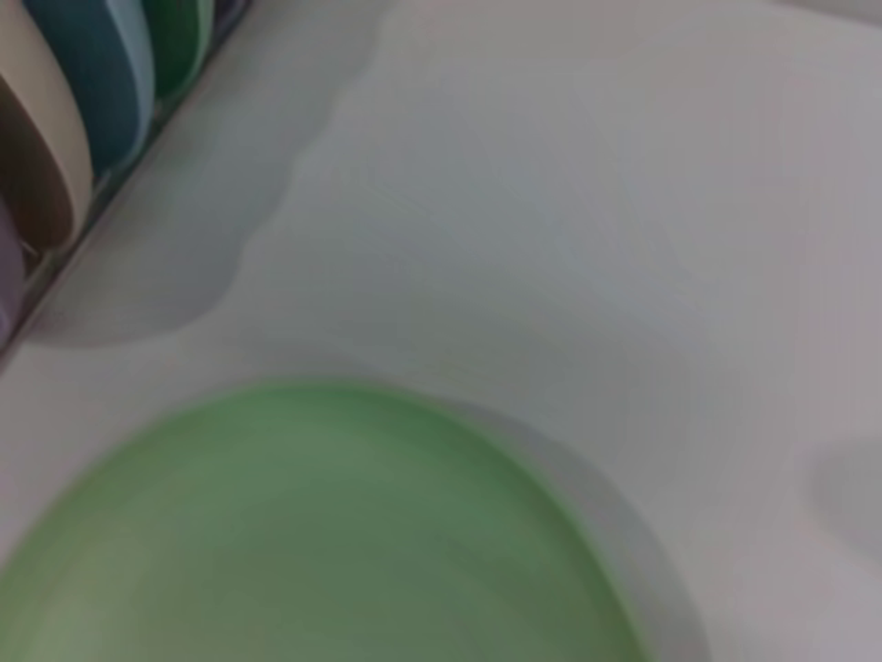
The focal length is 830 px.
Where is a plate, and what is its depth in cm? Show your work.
Location: (316, 537)
Edge pixels: (39, 524), (572, 524)
Apparent span = 572 − 39 = 533 px
Physical span ≈ 17.9 cm
Depth = focal length × physical span ÷ apparent span = 830 × 17.9 ÷ 533 = 27.9 cm
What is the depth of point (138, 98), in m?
0.275
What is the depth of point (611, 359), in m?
0.293
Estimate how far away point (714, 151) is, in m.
0.317
